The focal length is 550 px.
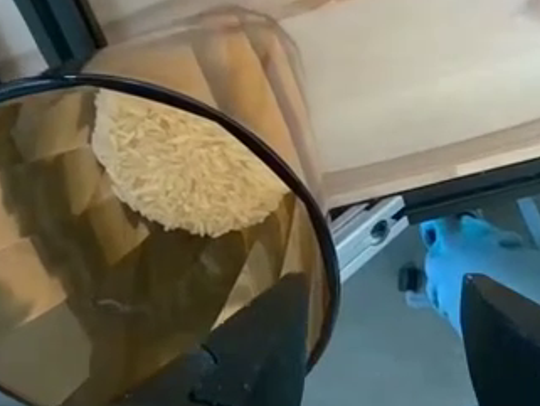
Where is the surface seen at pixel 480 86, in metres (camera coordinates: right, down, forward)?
(0.099, -0.055, 0.247)

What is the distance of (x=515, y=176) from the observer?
267 mm

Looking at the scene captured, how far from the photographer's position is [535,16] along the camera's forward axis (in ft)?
0.750

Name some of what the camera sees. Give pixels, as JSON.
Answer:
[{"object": "see-through cup", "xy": [113, 236]}]

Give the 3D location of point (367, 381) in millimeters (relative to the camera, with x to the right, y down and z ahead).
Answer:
(231, 420, 1267)

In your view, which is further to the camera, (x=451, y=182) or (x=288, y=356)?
(x=451, y=182)

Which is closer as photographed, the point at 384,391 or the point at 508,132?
the point at 508,132

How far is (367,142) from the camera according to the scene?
0.880ft

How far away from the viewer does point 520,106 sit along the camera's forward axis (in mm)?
249

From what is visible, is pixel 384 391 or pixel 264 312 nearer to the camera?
pixel 264 312

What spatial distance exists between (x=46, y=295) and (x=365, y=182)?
0.546ft

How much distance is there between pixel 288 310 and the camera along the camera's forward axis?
0.087 m

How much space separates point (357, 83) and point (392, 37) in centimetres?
2.6

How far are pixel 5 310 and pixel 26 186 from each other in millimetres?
35

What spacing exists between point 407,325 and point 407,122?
992 millimetres

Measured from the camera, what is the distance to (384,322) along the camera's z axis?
3.856 feet

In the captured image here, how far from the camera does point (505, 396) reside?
0.080 m

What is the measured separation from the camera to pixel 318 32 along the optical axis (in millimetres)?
245
